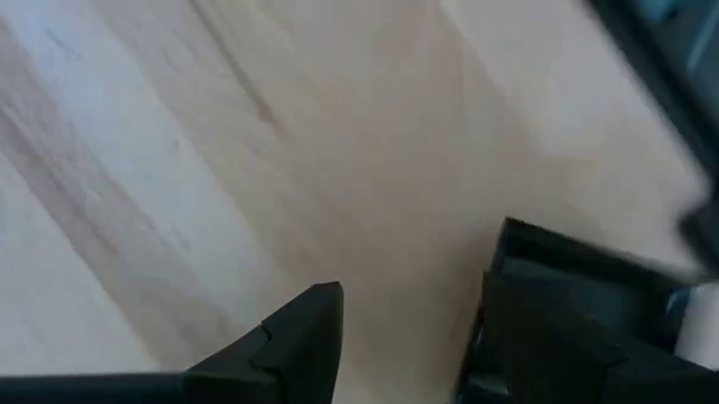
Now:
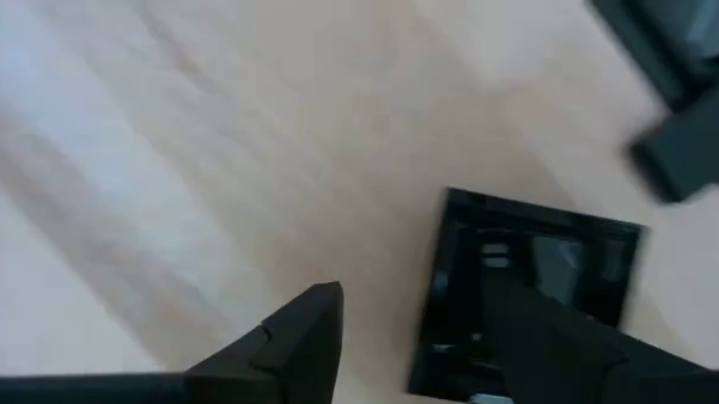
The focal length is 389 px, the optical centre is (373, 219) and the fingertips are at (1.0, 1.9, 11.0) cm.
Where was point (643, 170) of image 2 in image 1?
[692, 243]
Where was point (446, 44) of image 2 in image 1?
[513, 111]
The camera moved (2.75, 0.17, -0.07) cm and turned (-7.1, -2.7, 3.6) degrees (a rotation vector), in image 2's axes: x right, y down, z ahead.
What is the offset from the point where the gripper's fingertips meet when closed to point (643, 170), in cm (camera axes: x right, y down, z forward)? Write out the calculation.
Same point in image 1: (692, 243)
Lens distortion: small
Without the rotation = (692, 243) rotated by (7.1, 2.7, -3.6) degrees = (724, 173)
Parallax in x = 724 - 643 = 81 px
Pixels from centre = 724 - 373 = 351 px
Depth = (focal length * move right - pixels from centre * move ahead) / parallax = (389 * 2.75 - 351 * (-0.07)) / 81 = (1069.75 - (-24.57)) / 81 = 1094.32 / 81 = 13.5 cm
Right of the camera = (x - centre x) * depth / focal length = (643 - 373) * 13.5 / 389 = 9.4 cm
Down from the camera = (y - centre y) * depth / focal length = (170 - 219) * 13.5 / 389 = -1.7 cm
Offset = (right, down, depth) - fingertips = (9.4, -1.7, 13.5) - (1.0, 1.9, 11.0) = (8.4, -3.6, 2.5) cm
Between the fingers? no
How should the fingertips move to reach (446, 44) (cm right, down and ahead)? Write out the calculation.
Same point in image 1: (513, 111)
Lens distortion: small
Without the rotation = (513, 111) rotated by (7.1, 2.7, -3.6) degrees = (532, 44)
Parallax in x = 532 - 446 = 86 px
Pixels from centre = 532 - 373 = 159 px
Depth = (focal length * move right - pixels from centre * move ahead) / parallax = (389 * 2.75 - 159 * (-0.07)) / 86 = (1069.75 - (-11.13)) / 86 = 1080.88 / 86 = 12.6 cm
Right of the camera = (x - centre x) * depth / focal length = (446 - 373) * 12.6 / 389 = 2.4 cm
Down from the camera = (y - centre y) * depth / focal length = (44 - 219) * 12.6 / 389 = -5.7 cm
Offset = (right, down, depth) - fingertips = (2.4, -5.7, 12.6) - (1.0, 1.9, 11.0) = (1.4, -7.6, 1.6) cm
Between the fingers? no
